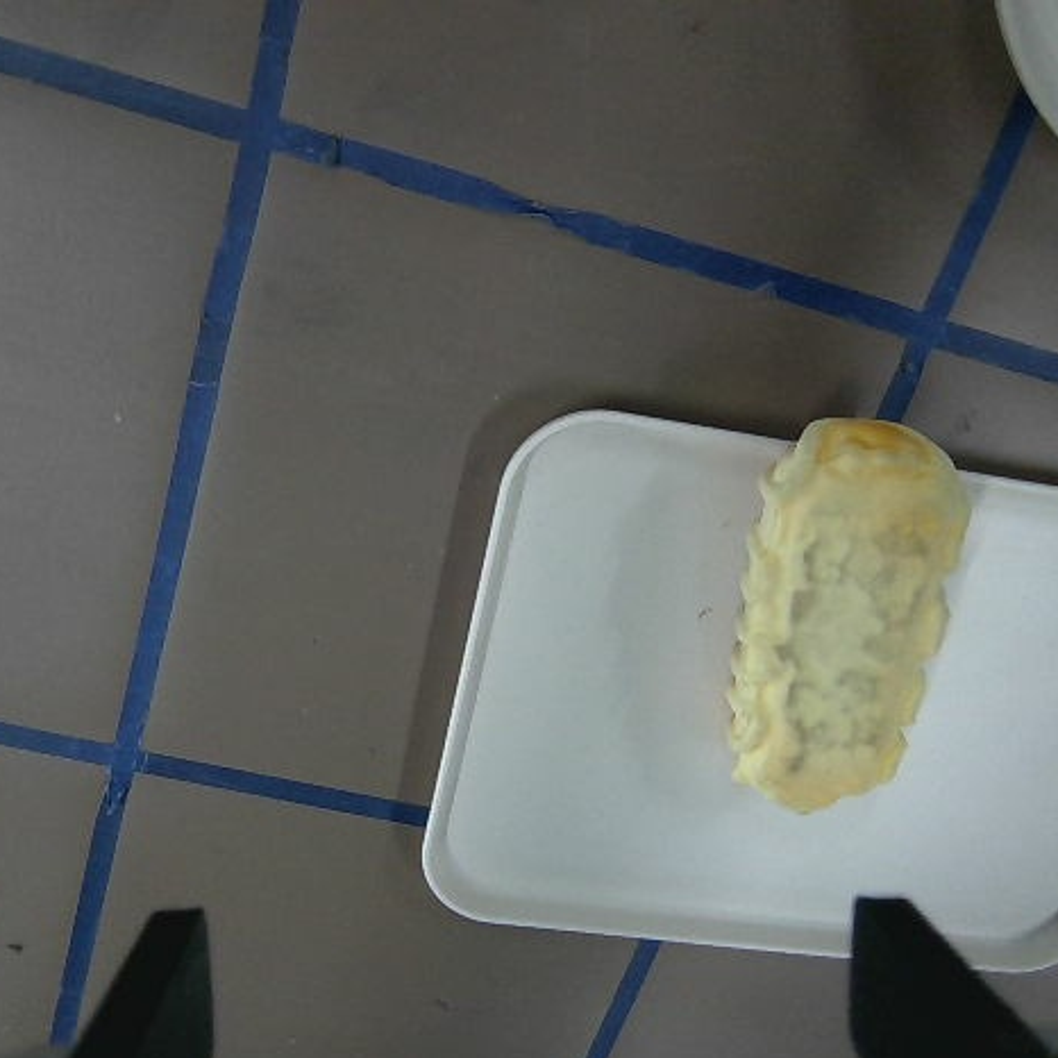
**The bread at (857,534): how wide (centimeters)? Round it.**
Just about 7 centimeters.

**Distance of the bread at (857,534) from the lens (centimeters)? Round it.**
That's 34 centimeters.

